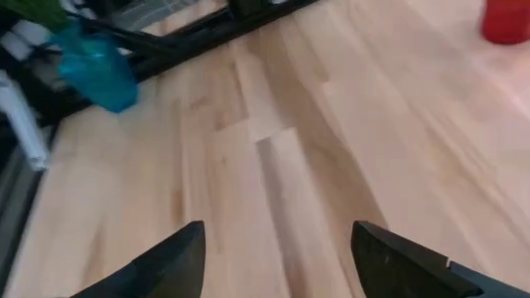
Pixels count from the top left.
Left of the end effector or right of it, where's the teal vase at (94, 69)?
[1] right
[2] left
2
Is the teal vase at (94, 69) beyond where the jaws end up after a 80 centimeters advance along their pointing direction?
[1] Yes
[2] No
2
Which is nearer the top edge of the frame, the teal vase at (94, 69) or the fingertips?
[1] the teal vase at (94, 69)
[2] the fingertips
1
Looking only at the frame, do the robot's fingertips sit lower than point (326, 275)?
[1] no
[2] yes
1
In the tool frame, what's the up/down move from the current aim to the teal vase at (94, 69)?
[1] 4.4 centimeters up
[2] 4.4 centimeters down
1
